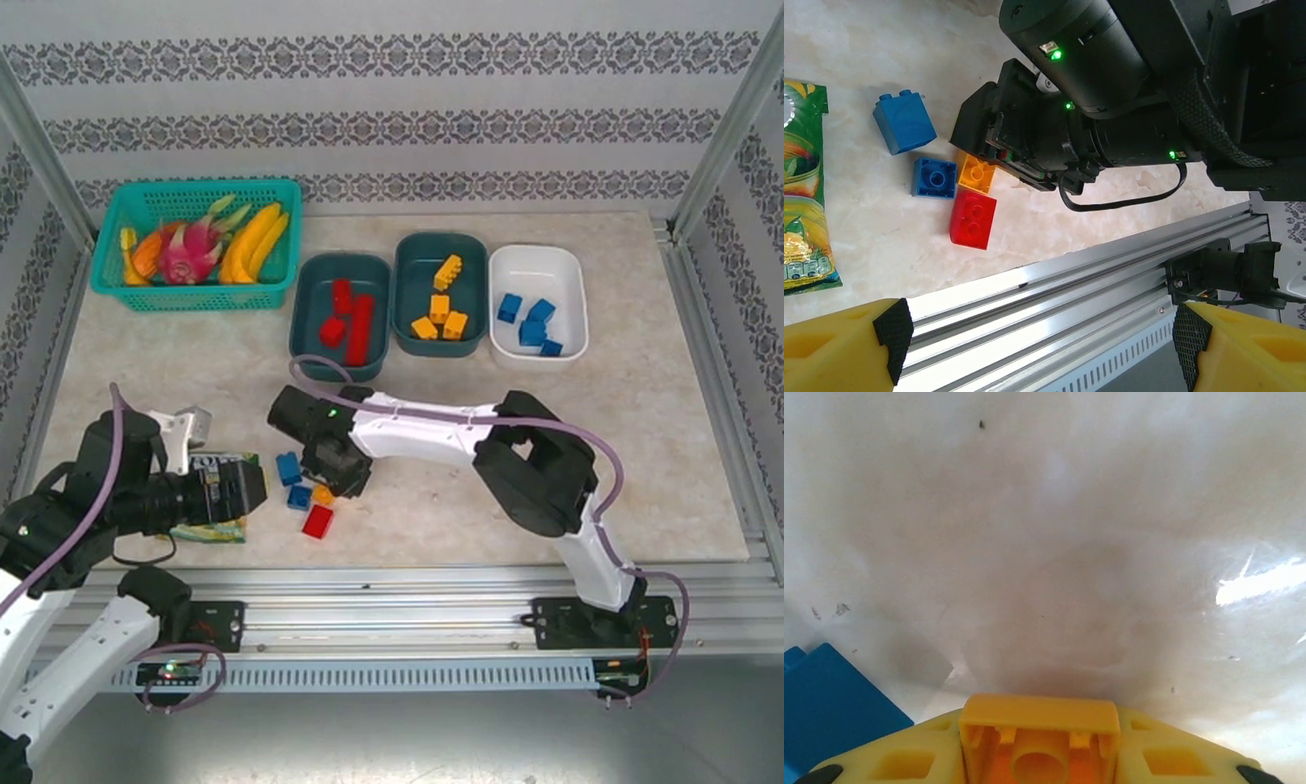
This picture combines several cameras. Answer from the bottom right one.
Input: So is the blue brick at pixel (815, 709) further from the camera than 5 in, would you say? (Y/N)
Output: N.
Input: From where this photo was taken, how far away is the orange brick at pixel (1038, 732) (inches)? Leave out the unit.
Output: 3
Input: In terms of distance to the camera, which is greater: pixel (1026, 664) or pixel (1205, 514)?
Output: pixel (1026, 664)
